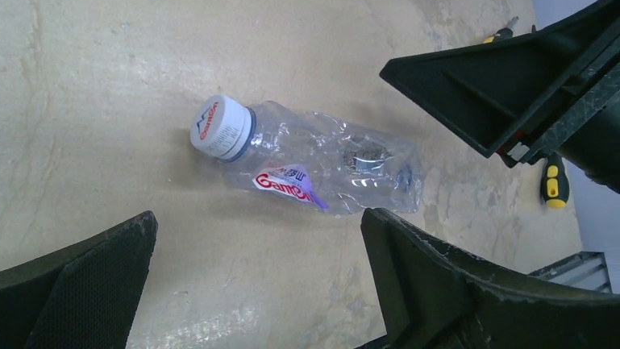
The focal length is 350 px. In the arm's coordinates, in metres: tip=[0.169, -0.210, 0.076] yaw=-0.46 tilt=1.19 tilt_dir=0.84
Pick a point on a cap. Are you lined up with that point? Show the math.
Cap: at (222, 125)
Spot straight below the gripper: (204, 224)
Error right in the picture ≈ -0.012 m, ignoring height (the point only appears right of the landing spot because of the viewpoint)
Error up in the picture ≈ 0.044 m
Picture right, in the arm's axes = (cos(yaw), sin(yaw)) = (cos(-0.46), sin(-0.46)) = (0.896, -0.444)
Picture up, in the arm's axes = (-sin(yaw), cos(yaw)) = (0.444, 0.896)
Move = error right × picture right + error up × picture up = -0.012 × (0.896, -0.444) + 0.044 × (0.444, 0.896) = (0.009, 0.045) m
New position = tip + move = (0.169, -0.210) + (0.009, 0.045) = (0.178, -0.165) m
Length of the move = √(0.009² + 0.045²) = 0.046 m
Lined up (within 0.02 m)? 0.046 ≥ 0.02, so no
